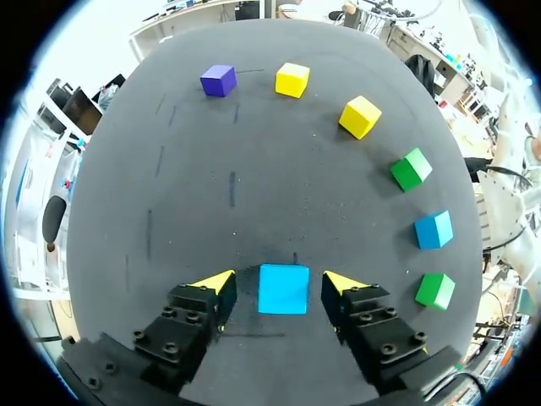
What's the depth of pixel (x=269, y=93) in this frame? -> roughly 18.1 centimeters
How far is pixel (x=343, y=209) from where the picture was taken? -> roughly 14.6 centimeters
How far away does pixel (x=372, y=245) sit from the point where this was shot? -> roughly 13.8 centimeters
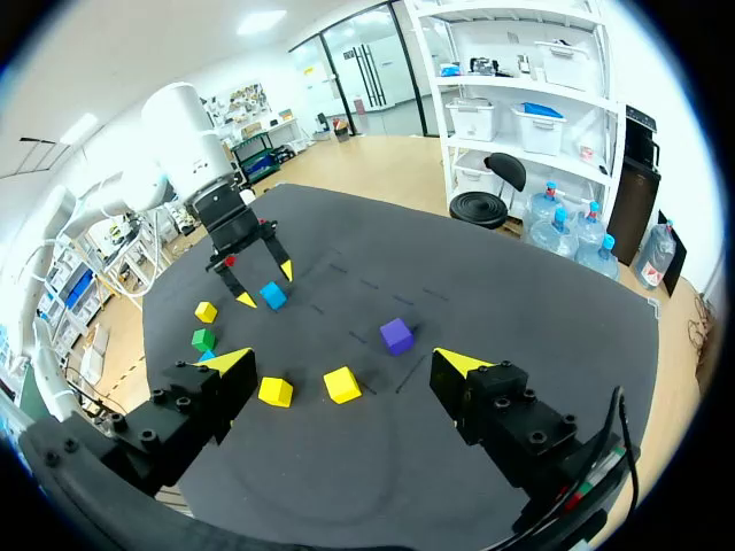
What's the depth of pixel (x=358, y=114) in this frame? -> roughly 387.5 centimeters
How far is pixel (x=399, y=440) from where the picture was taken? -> roughly 20.6 centimeters
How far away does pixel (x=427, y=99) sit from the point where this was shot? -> roughly 283.4 centimeters
